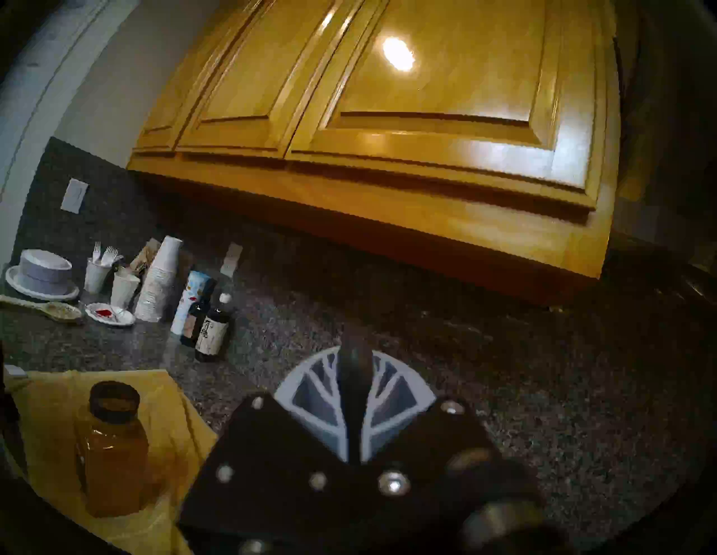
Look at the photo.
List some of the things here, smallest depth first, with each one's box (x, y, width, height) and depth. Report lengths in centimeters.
1. wooden cabinet: [288, 0, 318, 208]; 27.5 cm
2. wooden cabinet: [177, 0, 183, 158]; 49.7 cm
3. wooden cabinet: [134, 0, 124, 152]; 72.8 cm
4. dark glass bottle: [195, 293, 36, 69]; 74.5 cm
5. small white plate: [85, 303, 51, 24]; 75.0 cm
6. dark glass bottle: [180, 279, 37, 68]; 80.2 cm
7. white cup: [84, 258, 27, 36]; 80.8 cm
8. white cup: [110, 272, 30, 37]; 81.0 cm
9. white paper cup stack: [135, 236, 48, 86]; 83.4 cm
10. white cup: [152, 236, 31, 36]; 84.3 cm
11. white plastic fork: [100, 246, 18, 21]; 86.5 cm
12. white wall outlet: [220, 243, 23, 35]; 88.7 cm

